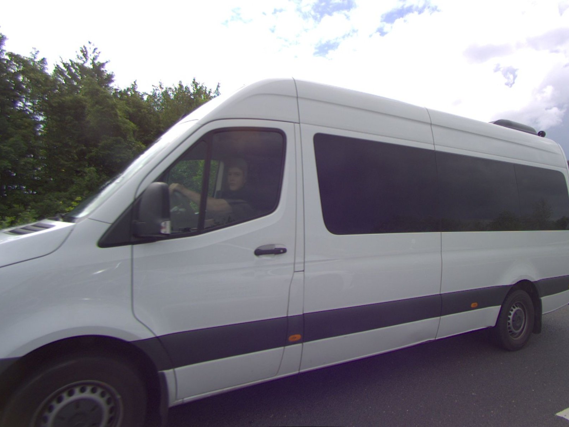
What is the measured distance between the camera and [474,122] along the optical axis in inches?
148

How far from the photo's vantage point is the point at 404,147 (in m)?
3.20

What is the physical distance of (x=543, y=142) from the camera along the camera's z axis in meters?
4.42

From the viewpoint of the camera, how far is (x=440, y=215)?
3.23 m

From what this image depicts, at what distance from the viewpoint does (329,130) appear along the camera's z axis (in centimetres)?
316

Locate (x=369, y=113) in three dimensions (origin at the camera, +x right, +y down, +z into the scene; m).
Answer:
(0.76, -0.85, 3.07)

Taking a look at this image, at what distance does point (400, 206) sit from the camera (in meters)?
3.07

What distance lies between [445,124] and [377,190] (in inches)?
46.0

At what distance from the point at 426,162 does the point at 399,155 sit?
1.53ft

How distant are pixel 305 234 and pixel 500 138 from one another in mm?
2881

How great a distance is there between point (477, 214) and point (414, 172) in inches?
35.7

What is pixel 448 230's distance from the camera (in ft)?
11.0

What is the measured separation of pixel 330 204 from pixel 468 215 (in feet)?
5.97

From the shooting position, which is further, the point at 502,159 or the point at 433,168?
the point at 502,159

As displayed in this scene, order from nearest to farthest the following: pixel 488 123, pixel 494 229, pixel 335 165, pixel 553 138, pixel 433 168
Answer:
pixel 335 165 < pixel 433 168 < pixel 494 229 < pixel 488 123 < pixel 553 138

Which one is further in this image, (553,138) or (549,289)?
(553,138)

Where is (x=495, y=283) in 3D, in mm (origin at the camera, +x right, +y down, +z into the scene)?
(2344, 745, 3718)

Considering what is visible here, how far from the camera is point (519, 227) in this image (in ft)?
12.4

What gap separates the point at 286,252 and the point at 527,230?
10.6 ft

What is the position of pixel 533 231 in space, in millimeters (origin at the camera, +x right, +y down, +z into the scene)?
(3034, 210, 4053)

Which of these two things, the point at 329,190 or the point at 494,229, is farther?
the point at 494,229

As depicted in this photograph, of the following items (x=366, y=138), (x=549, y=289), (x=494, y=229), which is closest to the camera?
(x=366, y=138)

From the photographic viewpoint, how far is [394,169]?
10.0 feet
